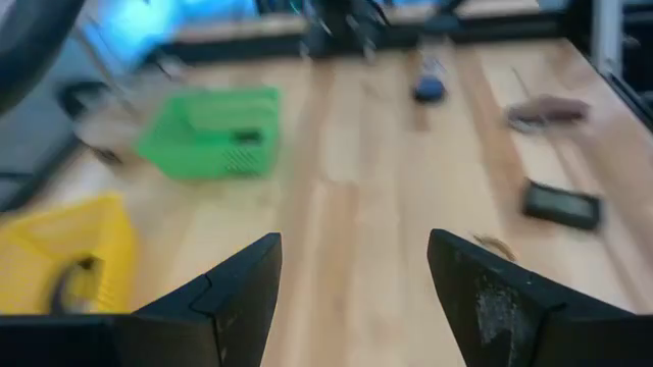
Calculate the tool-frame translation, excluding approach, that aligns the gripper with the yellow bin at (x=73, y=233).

25.9 centimetres to the left and 9.7 centimetres down

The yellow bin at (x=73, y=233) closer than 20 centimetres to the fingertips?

nope

